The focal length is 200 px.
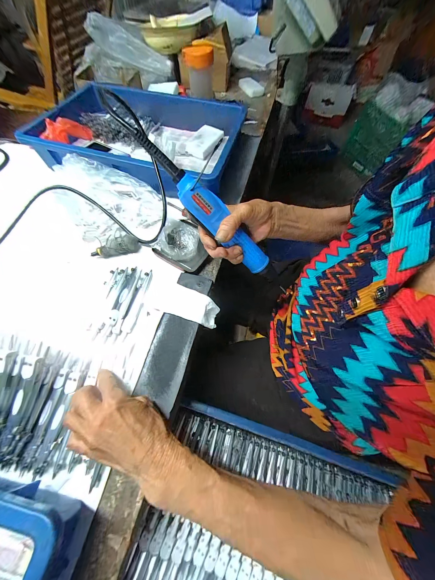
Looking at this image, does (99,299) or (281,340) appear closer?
(99,299)

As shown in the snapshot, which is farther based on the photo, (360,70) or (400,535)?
(360,70)

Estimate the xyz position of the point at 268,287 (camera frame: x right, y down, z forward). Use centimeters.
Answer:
(12.3, -0.5, 48.9)

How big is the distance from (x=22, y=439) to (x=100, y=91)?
0.87m

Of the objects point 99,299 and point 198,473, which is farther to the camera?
point 99,299

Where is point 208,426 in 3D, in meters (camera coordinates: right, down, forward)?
(-0.015, 0.245, 0.364)

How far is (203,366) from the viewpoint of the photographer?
415 millimetres

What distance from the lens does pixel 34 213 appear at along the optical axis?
383 millimetres

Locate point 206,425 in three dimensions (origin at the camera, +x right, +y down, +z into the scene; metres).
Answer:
(-0.020, 0.242, 0.365)

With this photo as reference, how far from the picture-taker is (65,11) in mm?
1061

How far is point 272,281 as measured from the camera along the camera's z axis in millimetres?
490

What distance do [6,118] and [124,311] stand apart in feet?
4.01

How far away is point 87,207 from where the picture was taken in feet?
1.31

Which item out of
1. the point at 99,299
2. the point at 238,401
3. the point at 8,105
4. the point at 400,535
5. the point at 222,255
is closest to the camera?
the point at 400,535

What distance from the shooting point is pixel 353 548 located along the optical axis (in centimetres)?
16.0

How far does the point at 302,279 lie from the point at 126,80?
2.875 feet

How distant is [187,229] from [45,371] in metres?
0.30

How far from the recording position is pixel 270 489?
0.20 meters

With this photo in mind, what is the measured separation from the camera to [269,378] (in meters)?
0.39

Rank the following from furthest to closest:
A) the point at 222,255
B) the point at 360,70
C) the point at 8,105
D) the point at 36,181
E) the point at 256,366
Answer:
the point at 360,70 > the point at 8,105 > the point at 36,181 > the point at 256,366 > the point at 222,255

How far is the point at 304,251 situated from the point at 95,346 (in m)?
0.46

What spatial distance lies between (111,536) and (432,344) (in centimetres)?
34.6

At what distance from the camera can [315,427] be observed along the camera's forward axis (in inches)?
13.28
